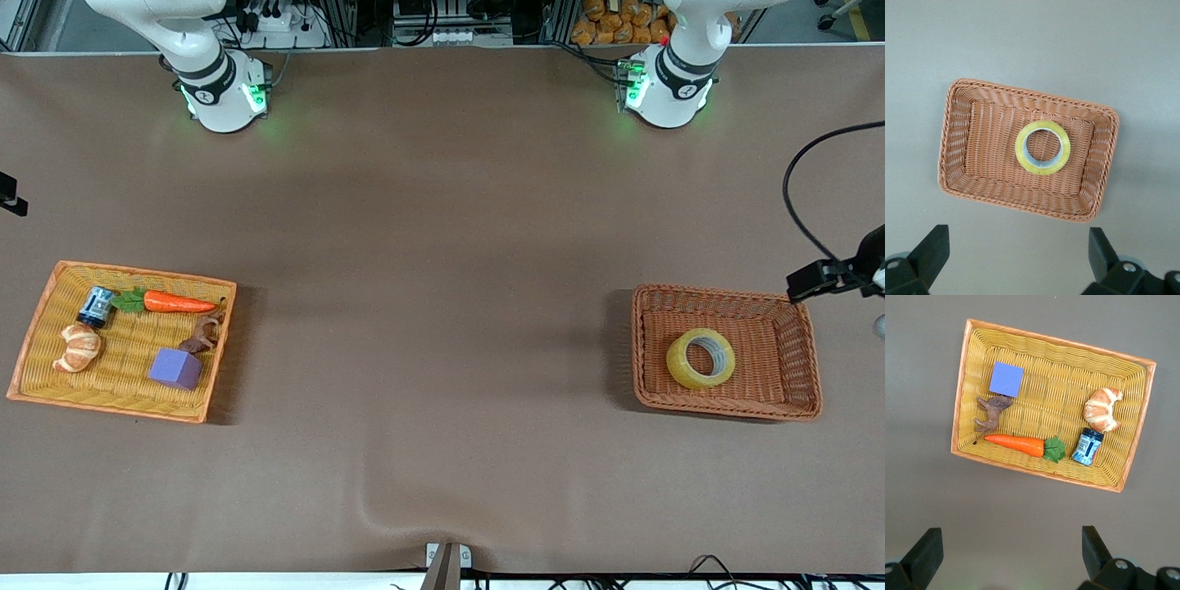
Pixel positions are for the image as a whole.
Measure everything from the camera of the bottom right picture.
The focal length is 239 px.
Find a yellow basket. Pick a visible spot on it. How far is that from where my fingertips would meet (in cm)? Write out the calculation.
Where the fingertips would meet: at (1013, 530), depth: about 16.4 cm
Yellow basket: at (967, 386), depth: about 50.6 cm
Ahead = object depth - fingertip depth = 50.6 - 16.4 = 34.2 cm
Right of the fingertips: about -12.1 cm
Down from the fingertips: about -18.0 cm
Total distance = sqrt(ahead^2 + right^2 + down^2) = sqrt(34.2^2 + (-12.1)^2 + (-18.0)^2) = 40.5 cm
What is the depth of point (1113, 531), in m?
0.603
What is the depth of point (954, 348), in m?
0.542
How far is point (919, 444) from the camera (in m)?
0.583
